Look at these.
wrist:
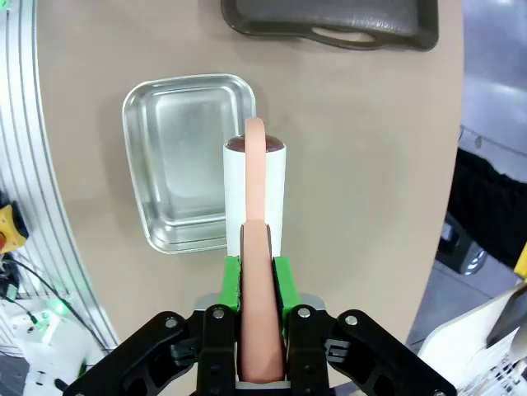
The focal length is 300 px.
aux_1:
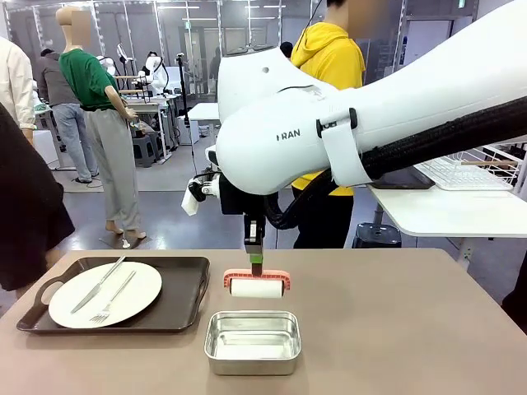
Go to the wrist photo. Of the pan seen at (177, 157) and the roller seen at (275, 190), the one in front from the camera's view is the roller.
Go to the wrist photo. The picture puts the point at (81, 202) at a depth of 32.5 cm.
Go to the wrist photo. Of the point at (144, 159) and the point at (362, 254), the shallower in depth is the point at (144, 159).
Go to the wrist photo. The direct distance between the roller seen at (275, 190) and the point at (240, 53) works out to 19.6 cm.
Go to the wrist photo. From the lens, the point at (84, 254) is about 35.2 cm away.
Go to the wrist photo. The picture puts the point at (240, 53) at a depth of 30.3 cm.
